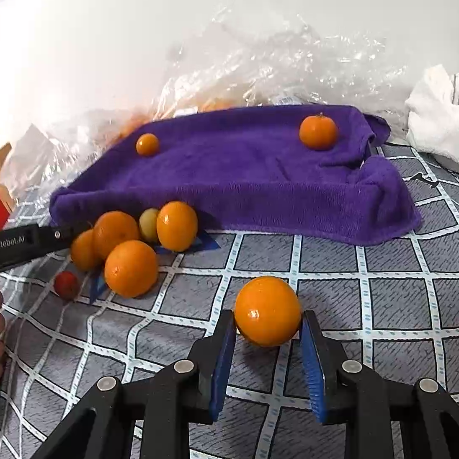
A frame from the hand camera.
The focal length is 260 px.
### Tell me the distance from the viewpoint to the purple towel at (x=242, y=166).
Roughly 25.6 cm.

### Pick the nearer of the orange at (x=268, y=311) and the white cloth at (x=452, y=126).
The orange.

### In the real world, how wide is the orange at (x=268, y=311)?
Roughly 2.9 cm.

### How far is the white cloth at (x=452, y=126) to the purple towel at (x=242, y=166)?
Roughly 22.8 cm.

